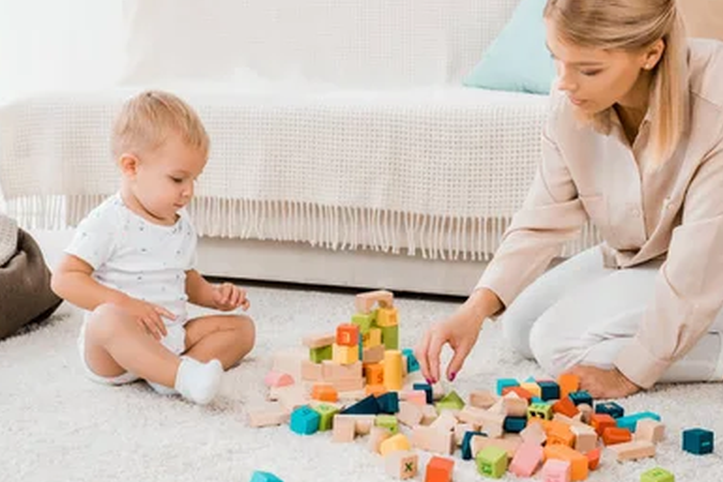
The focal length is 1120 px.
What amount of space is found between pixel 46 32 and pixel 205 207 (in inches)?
62.0

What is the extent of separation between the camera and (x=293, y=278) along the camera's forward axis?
2.48m

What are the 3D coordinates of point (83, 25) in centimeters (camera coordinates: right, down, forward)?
(-92, -71, 367)

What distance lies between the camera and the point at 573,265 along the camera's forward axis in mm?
2000

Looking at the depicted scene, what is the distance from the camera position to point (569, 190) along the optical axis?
1.76 meters

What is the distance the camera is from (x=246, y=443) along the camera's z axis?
1.47 m

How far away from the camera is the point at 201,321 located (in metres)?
1.82

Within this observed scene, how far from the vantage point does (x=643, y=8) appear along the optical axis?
57.0 inches

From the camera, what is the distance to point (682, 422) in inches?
62.2

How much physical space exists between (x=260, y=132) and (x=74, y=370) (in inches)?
30.2

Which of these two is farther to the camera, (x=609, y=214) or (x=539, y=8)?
(x=539, y=8)

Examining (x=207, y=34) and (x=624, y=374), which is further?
(x=207, y=34)

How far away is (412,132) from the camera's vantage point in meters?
2.30

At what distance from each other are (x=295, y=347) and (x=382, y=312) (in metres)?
0.18

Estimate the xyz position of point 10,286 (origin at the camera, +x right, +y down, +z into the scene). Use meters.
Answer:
(-0.62, 0.08, 1.97)

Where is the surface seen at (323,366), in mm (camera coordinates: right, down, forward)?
(-56, 189, 1681)

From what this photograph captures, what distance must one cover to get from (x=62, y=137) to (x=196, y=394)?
1.11m

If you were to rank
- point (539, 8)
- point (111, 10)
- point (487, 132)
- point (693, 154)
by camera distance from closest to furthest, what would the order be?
point (693, 154) → point (487, 132) → point (539, 8) → point (111, 10)

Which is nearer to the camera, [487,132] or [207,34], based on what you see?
[487,132]

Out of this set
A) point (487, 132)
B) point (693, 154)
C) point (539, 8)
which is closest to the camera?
point (693, 154)

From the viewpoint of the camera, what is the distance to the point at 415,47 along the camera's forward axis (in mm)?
2997

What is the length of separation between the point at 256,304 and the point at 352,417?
0.86 metres

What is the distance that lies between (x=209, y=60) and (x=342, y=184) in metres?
0.95
